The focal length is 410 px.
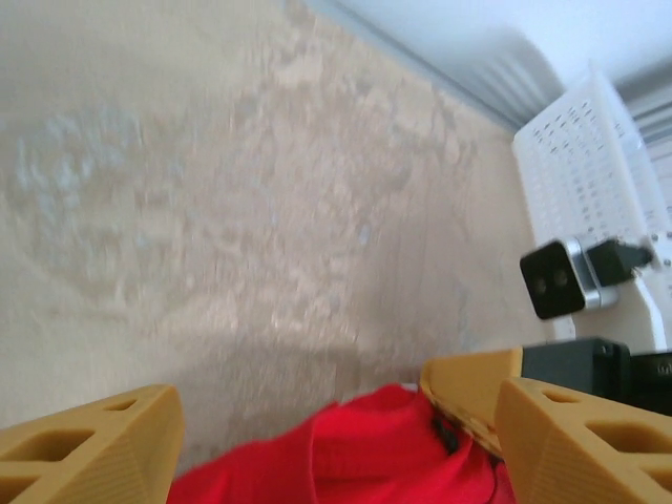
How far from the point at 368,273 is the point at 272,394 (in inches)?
3.69

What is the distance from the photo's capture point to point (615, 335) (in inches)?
8.12

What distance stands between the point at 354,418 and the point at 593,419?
0.105 meters

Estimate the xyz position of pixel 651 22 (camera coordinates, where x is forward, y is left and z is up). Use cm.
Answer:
(49.0, -38.6, 27.4)

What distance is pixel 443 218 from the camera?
0.324 metres

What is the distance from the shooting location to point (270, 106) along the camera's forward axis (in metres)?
0.219

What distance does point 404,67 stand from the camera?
0.345 metres

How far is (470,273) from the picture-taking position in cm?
33.3

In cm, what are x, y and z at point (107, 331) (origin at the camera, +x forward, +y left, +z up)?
(13.7, 7.5, -2.8)

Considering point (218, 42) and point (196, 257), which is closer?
point (196, 257)

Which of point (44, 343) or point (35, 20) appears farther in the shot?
point (35, 20)

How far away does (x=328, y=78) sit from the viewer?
0.262 meters

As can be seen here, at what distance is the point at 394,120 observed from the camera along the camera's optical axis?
1.012ft

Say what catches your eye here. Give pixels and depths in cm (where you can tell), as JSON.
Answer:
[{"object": "white basket", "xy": [588, 169], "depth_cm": 40.0}, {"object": "red cloth", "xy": [368, 457]}]

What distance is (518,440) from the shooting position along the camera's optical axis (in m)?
0.084

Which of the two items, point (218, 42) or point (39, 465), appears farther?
point (218, 42)

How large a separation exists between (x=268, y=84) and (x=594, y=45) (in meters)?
0.506

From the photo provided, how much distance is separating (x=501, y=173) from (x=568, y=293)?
252 mm
